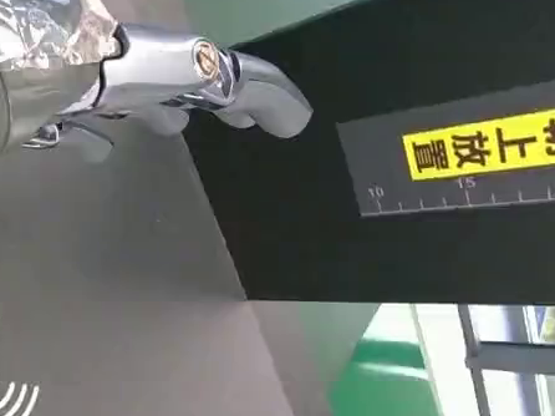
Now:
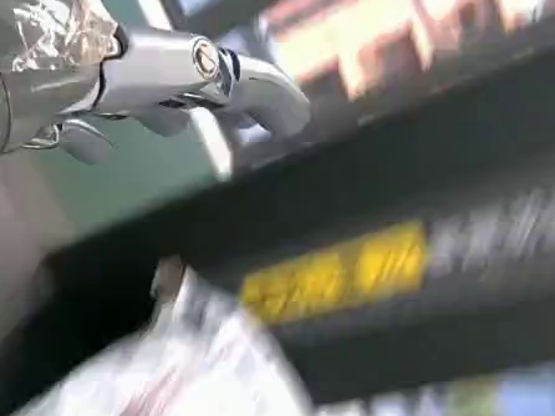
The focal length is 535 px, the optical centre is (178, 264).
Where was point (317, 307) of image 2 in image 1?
[506, 171]
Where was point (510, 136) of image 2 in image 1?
out of view
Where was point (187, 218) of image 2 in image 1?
[352, 37]
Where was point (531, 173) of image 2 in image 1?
out of view
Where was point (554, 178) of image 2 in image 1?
out of view
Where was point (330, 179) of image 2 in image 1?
out of view
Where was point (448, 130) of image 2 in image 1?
out of view
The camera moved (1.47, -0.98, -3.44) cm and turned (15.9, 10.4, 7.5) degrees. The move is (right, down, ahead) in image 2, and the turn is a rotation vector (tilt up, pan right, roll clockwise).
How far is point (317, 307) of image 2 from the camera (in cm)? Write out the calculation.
In image 1: (506, 171)
Lens distortion: small
Without the rotation = (506, 171) rotated by (-15.9, -10.4, -7.5) degrees = (376, 290)
Disparity in x = 376 - 317 = 59 px
Pixels from centre = 376 - 178 = 198 px
Depth = (focal length × move right - pixels from centre × move ahead) / disparity = (535 × 1.47 - 198 × (-3.44)) / 59 = (786.45 - (-681.12)) / 59 = 1467.57 / 59 = 24.9 cm
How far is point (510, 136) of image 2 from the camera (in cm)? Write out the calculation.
In image 1: out of view, so can't triangulate
Depth by eye ≈ 18.6 cm
